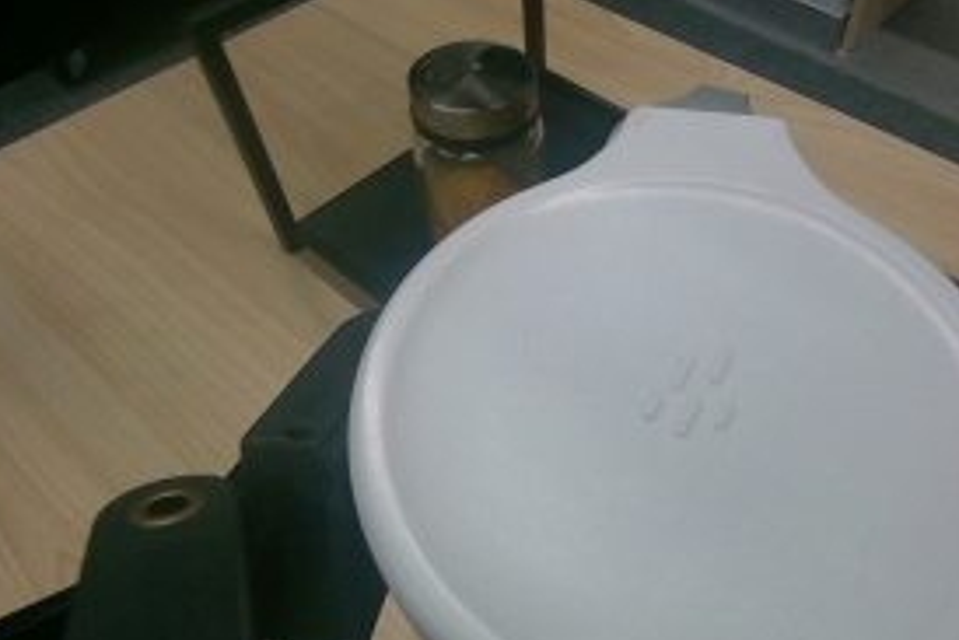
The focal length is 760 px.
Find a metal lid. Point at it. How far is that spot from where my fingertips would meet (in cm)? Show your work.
Where the fingertips would meet: pixel (647, 345), depth: about 11.2 cm
Metal lid: pixel (470, 82), depth: about 32.9 cm
Ahead = object depth - fingertip depth = 32.9 - 11.2 = 21.7 cm
Right of the fingertips: about -5.9 cm
Down from the fingertips: about -10.1 cm
Total distance = sqrt(ahead^2 + right^2 + down^2) = sqrt(21.7^2 + (-5.9)^2 + (-10.1)^2) = 24.7 cm
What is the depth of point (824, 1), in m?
1.691
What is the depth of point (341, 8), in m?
0.607
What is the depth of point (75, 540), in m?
0.327
